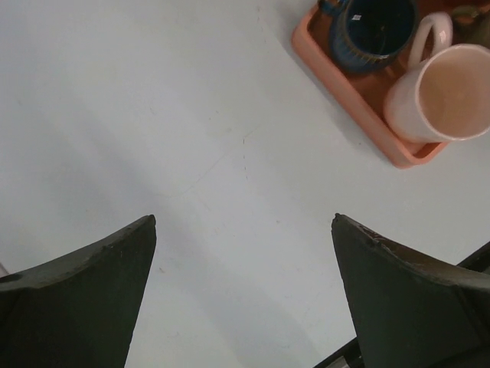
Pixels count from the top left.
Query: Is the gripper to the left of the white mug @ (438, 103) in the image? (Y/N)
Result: Y
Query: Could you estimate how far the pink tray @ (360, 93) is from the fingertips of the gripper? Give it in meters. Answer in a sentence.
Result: Distance from the claw tips to the pink tray @ (360, 93) is estimated at 0.29 meters.
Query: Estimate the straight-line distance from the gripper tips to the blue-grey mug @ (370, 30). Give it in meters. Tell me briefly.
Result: Distance from the fingertips to the blue-grey mug @ (370, 30): 0.32 meters.
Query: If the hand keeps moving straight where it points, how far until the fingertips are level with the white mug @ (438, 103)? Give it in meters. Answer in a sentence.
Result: Ignoring sideways offset, the white mug @ (438, 103) is ahead of the fingertips along the tool axis by 0.22 meters.
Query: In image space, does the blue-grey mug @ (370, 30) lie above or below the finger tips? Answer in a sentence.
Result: The blue-grey mug @ (370, 30) appears above the finger tips in the photo.
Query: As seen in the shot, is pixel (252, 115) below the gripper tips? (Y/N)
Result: N.
